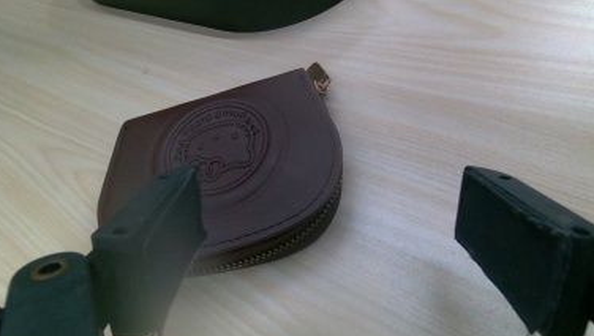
> does the point at (x=345, y=183) sit further than 30 centimetres away from the lens
No
> does the point at (x=409, y=164) sit further than 7 centimetres away from the lens
Yes
> does the point at (x=41, y=152) sit further than 40 centimetres away from the lens
No
> does the point at (x=302, y=29) sit further than 10 centimetres away from the lens
Yes
> does the point at (x=128, y=115) sit further than 8.9 centimetres away from the lens
Yes
> does the point at (x=558, y=220) sit further than 5 centimetres away from the lens
Yes
